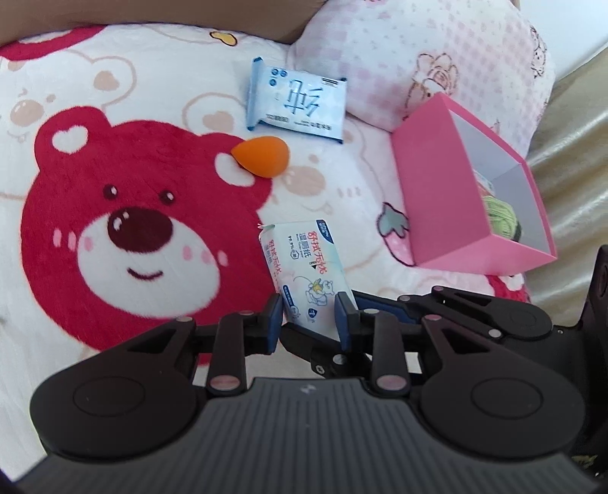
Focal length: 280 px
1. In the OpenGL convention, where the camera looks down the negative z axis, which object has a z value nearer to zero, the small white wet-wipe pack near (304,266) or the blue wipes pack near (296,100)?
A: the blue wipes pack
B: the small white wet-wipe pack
B
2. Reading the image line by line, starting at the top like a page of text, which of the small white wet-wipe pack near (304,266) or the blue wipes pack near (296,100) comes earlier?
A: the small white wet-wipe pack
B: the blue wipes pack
B
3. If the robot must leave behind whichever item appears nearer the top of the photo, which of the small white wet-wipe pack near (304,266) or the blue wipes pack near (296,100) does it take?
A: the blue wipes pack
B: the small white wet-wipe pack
B
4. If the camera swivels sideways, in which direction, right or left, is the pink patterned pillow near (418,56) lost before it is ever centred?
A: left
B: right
A
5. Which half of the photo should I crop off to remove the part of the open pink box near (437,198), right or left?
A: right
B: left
A
